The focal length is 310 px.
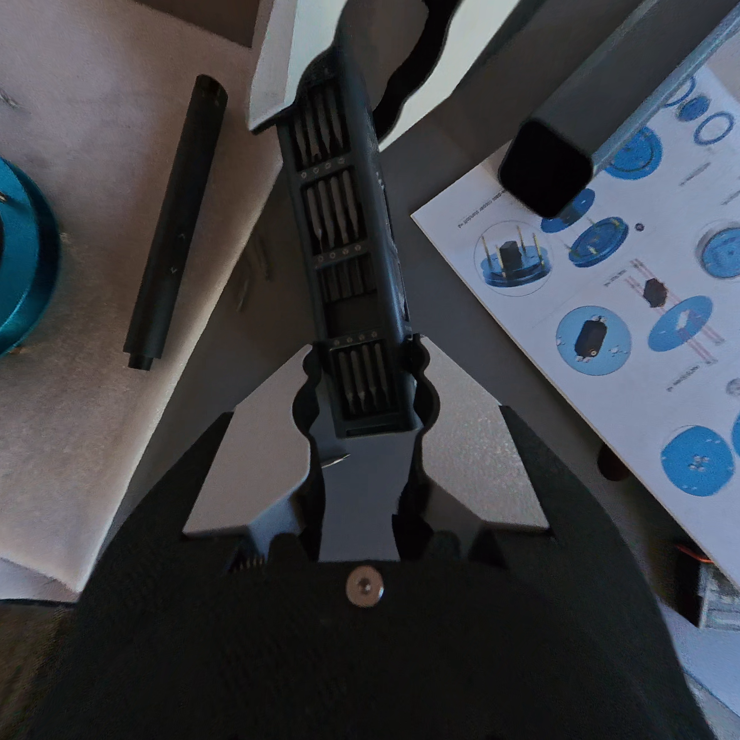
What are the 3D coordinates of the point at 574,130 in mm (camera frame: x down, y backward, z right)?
(-109, -142, 93)

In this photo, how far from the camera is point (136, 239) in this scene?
6.91 inches

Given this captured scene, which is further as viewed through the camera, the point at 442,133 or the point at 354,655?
the point at 442,133

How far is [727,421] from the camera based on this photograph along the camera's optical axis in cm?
16.6

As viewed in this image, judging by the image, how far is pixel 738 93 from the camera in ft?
0.63

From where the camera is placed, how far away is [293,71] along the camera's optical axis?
116mm

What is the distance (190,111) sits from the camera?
0.542 ft

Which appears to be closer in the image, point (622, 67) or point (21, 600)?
point (622, 67)

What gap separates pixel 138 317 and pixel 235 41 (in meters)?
0.18

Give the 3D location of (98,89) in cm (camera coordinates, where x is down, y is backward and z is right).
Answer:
(-16.3, -18.1, -15.8)

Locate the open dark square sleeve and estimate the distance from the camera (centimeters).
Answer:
(546, 172), 16.1 centimeters

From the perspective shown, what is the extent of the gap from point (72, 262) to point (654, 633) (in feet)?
0.87

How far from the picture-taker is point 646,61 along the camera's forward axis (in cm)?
14.5

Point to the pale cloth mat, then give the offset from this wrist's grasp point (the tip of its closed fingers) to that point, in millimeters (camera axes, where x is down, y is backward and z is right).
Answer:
[80,400], offset (30, -14, -155)

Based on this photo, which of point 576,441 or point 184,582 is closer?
point 184,582

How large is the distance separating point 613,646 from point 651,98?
214mm

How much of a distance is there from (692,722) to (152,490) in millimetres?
97

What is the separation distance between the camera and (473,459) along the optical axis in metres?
0.08

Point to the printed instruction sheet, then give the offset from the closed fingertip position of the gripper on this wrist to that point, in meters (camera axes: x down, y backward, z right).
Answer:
(600, 320), offset (-0.015, -0.024, 0.133)

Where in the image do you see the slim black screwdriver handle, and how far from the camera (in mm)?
(176,224), 162 mm

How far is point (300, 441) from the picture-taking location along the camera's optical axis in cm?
8.2
